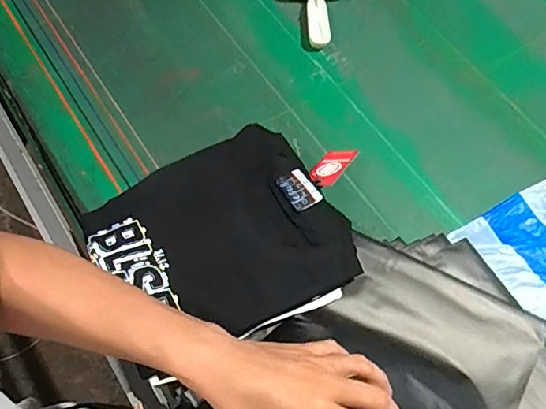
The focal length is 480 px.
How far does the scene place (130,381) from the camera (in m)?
0.546

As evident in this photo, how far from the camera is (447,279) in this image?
63.1 cm

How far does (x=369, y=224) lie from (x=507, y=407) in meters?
0.265

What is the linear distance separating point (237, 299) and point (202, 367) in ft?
0.629

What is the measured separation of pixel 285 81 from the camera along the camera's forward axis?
0.772 m

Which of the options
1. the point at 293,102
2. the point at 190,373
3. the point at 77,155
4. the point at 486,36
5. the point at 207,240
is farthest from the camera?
the point at 486,36

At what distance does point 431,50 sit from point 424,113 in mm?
118

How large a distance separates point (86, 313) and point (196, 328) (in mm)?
88

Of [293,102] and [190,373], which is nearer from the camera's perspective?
[190,373]

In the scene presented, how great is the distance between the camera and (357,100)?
2.524ft

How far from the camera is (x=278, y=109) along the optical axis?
0.745m

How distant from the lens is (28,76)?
73.2 centimetres

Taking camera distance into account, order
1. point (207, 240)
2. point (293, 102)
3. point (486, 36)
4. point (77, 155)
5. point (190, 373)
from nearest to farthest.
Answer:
point (190, 373) < point (207, 240) < point (77, 155) < point (293, 102) < point (486, 36)

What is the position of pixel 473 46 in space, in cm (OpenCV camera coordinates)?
(30.3, -23.9, 81.9)

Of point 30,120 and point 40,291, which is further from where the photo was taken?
point 30,120

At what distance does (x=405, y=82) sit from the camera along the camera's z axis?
0.773 m

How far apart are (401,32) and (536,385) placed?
545 mm

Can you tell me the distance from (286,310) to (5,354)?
3.647ft

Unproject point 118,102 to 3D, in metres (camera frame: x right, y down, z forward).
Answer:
(-0.239, -0.156, 0.741)

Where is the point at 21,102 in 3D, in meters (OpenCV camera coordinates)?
(-0.392, -0.158, 0.733)

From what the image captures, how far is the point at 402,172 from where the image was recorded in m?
0.717

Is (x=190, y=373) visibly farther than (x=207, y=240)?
No

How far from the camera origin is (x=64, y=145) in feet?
2.265
